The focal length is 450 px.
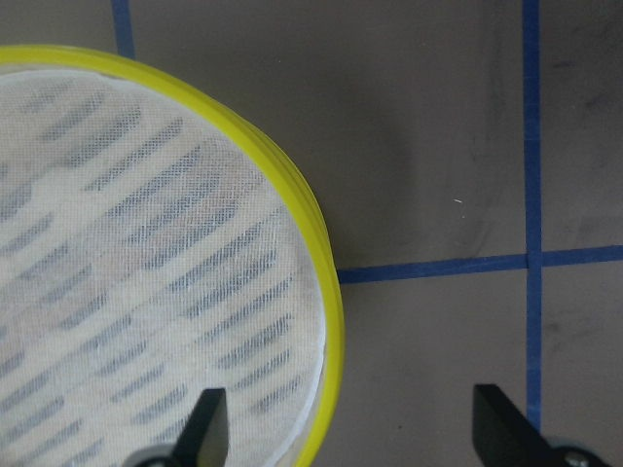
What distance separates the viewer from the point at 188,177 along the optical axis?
0.189 meters

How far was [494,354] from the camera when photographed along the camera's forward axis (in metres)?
0.299

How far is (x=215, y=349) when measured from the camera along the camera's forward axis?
204 mm

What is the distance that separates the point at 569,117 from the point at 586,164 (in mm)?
32

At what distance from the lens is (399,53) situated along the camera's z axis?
10.48 inches

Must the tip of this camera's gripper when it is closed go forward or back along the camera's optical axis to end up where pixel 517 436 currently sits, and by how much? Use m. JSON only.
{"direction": "back", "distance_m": 0.044}

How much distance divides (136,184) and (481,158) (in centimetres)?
19.9

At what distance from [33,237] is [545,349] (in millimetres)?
304

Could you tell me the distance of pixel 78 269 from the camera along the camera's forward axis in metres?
0.198

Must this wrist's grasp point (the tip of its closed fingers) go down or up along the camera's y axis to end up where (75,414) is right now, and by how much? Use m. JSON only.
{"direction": "down", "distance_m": 0.026}

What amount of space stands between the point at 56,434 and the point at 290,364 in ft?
0.383

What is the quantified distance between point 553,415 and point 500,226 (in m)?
0.139

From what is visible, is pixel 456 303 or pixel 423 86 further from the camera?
pixel 456 303

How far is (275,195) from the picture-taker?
0.615 feet

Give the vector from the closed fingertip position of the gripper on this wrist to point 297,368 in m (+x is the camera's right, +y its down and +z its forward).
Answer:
(-0.020, 0.002, 0.044)

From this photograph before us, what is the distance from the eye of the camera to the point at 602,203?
0.282m

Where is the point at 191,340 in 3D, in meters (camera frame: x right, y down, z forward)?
(-0.057, 0.050, 0.204)

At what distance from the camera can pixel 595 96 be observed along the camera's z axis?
0.271m

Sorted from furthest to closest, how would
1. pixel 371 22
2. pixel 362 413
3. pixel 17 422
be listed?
1. pixel 362 413
2. pixel 371 22
3. pixel 17 422

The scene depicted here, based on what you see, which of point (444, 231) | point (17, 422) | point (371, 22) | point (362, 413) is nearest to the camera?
point (17, 422)

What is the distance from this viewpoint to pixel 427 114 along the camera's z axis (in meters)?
0.272

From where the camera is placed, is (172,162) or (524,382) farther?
(524,382)

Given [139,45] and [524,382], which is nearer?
[139,45]

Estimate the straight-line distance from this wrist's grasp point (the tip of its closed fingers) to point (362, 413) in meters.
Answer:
0.160

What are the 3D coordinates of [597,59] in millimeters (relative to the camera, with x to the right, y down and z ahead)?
(168, -102, 268)

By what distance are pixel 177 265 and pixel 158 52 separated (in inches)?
5.58

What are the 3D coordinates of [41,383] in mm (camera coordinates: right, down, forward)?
(-128, 71, 207)
